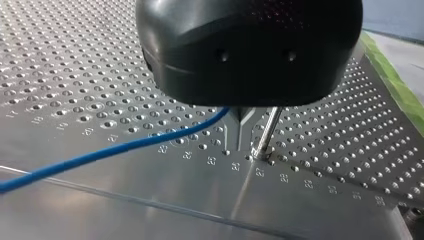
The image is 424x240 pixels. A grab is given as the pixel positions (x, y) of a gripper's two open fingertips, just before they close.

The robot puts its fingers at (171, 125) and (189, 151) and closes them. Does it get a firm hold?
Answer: Yes

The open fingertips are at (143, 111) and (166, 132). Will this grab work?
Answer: No

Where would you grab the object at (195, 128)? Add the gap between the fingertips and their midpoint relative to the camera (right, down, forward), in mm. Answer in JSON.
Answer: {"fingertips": [[171, 127], [189, 147]], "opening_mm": 29, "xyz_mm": [-30, 7, 255]}

